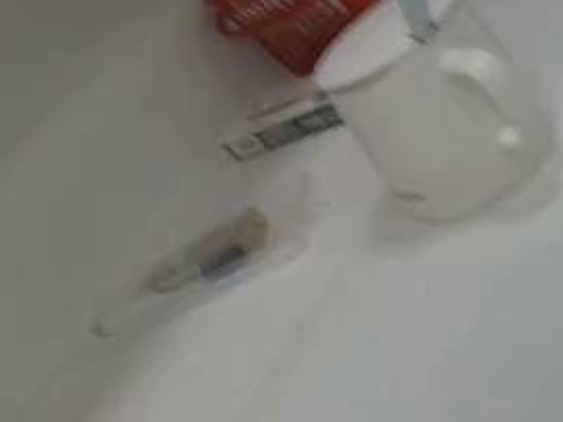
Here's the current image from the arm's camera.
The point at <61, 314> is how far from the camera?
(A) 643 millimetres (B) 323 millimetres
A
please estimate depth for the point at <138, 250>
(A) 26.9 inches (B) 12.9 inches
A
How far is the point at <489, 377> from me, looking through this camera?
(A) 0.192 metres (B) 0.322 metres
B
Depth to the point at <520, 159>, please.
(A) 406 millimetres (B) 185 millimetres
A
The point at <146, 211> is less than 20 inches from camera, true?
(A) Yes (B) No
B
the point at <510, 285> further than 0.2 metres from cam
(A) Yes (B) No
A
